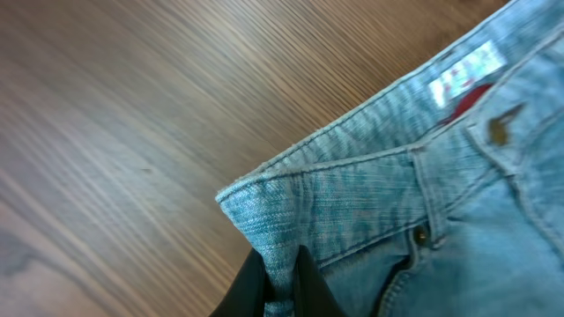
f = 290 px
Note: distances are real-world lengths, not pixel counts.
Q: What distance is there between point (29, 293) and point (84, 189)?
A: Approximately 114 mm.
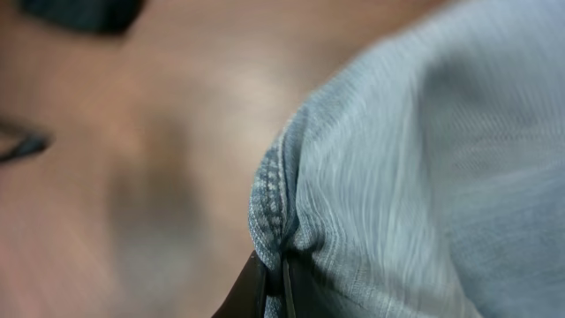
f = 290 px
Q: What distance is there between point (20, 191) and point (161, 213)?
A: Approximately 285 mm.
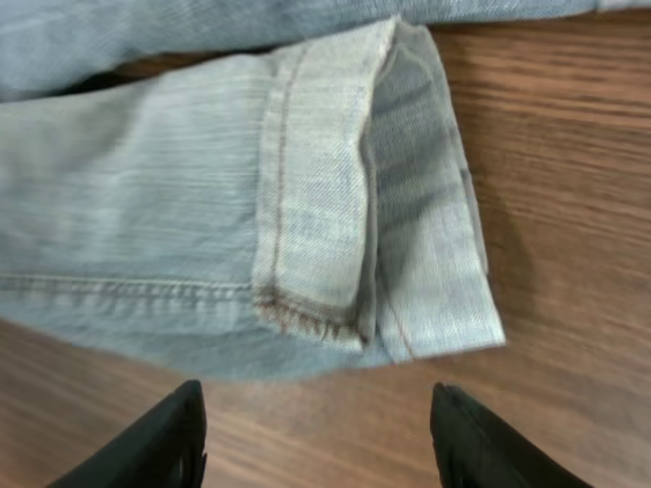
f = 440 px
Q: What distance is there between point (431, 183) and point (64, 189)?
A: Approximately 131 mm.
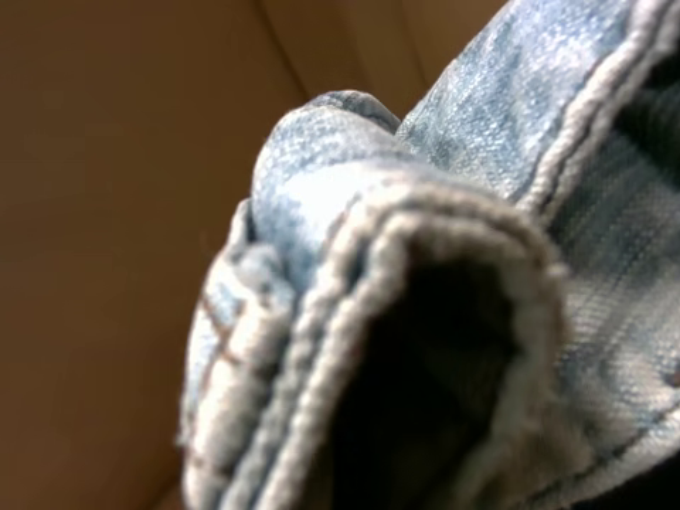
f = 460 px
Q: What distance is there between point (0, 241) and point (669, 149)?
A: Approximately 326 mm.
